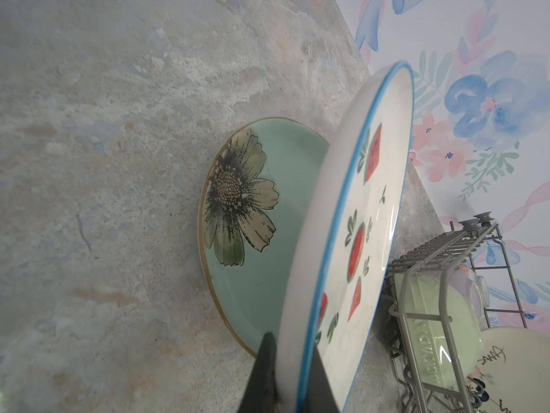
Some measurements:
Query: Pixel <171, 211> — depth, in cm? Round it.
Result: 16
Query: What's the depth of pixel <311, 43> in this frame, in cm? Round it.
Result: 32
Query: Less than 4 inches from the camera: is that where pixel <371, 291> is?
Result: no
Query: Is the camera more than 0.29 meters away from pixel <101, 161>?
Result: no
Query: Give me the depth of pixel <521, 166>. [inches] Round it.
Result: 16
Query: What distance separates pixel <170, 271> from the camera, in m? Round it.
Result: 0.15
